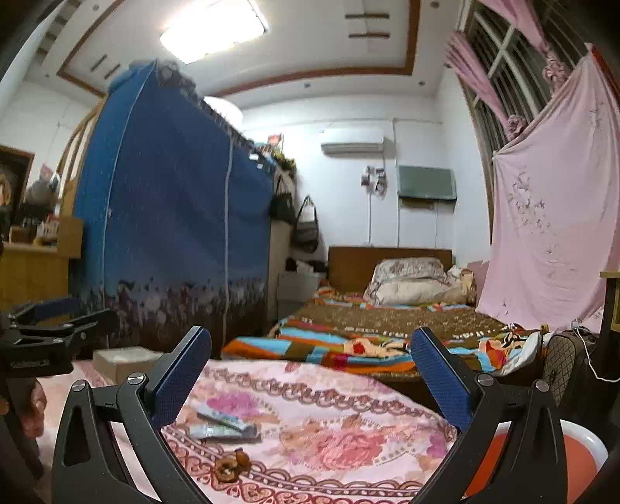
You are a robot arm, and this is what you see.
How far back from the lens is pixel 383,117 in m? Format: JSON
Answer: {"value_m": 2.68}
Find which of pixel 296,89 and pixel 214,191 lies farther from the camera. Format: JSON
Answer: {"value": "pixel 296,89"}
depth of pixel 380,371
(Unit: m) Format: JSON
Answer: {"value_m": 0.63}
What's the distance from my viewpoint to pixel 318,161 in m? Format: JSON
Answer: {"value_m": 2.87}
Roughly how far is pixel 322,163 from pixel 318,161 in the actual scene in m? Format: JSON
Answer: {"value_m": 0.06}
